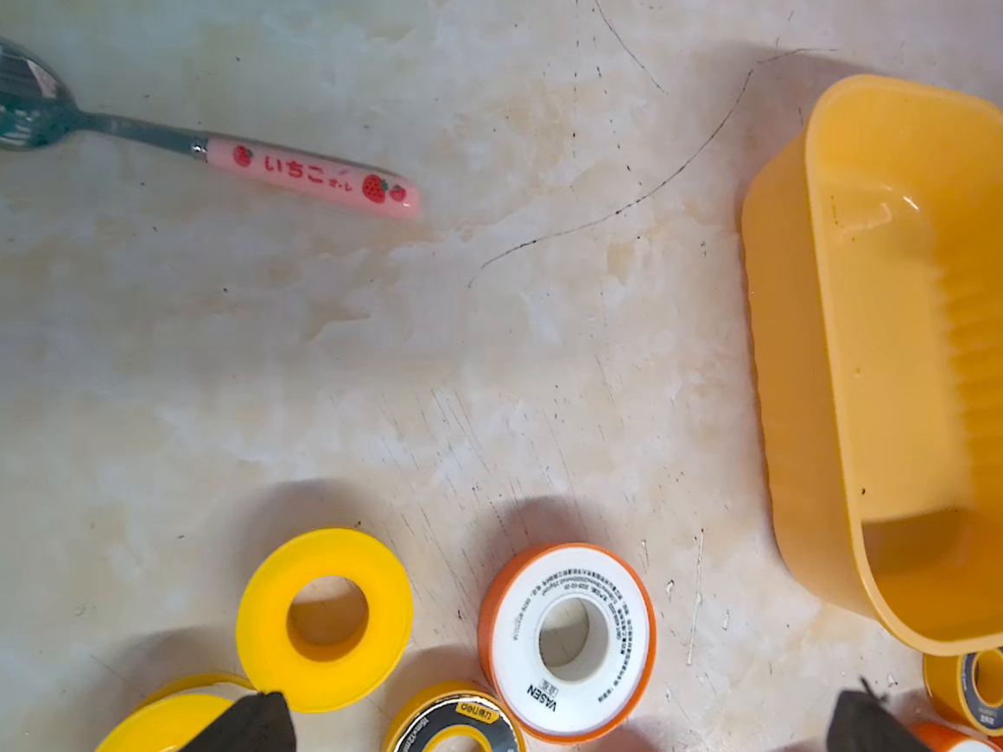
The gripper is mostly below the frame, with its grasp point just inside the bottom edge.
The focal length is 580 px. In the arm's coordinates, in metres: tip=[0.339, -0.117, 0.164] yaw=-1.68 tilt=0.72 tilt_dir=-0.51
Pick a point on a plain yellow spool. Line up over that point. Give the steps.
Plain yellow spool: at (324, 679)
Where the gripper would land: (427, 606)
Gap right in the image ≈ -0.037 m
Gap up in the image ≈ -0.017 m
Image right, in the arm's axes = (cos(yaw), sin(yaw)) = (cos(-1.68), sin(-1.68)) = (-0.109, -0.994)
Image up, in the arm's axes = (-sin(yaw), cos(yaw)) = (0.994, -0.109)
Move = gap right × image right + gap up × image up = -0.037 × (-0.109, -0.994) + (-0.017) × (0.994, -0.109) = (-0.013, 0.039) m
New position = tip + move = (0.339, -0.117) + (-0.013, 0.039) = (0.326, -0.078) m
Distance to move = √((-0.013)² + 0.039²) = 0.041 m
Already lined up (within 0.02 m)? 0.041 ≥ 0.02, so no
